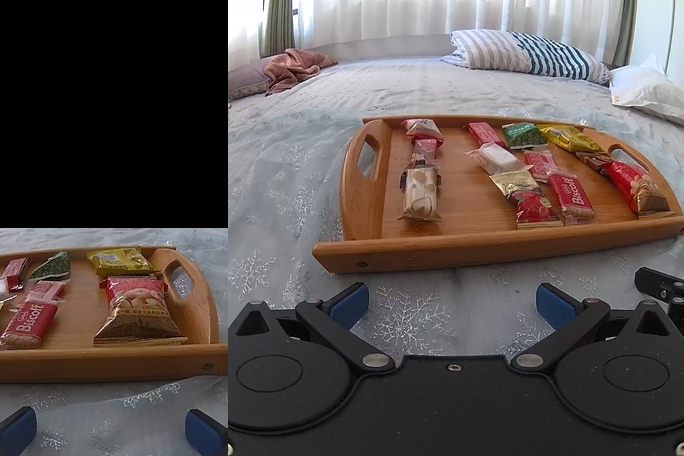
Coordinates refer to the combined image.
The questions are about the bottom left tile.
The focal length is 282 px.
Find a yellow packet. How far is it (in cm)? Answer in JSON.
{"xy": [119, 260], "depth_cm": 33.4}
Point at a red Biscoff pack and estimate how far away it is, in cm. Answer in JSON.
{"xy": [30, 326], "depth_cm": 22.4}
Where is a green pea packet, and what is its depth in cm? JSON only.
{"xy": [53, 272], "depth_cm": 32.2}
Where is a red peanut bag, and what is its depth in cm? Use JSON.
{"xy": [139, 309], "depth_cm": 19.9}
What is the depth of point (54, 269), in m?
0.322
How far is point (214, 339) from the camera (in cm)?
19.3
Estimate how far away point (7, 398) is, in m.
0.180
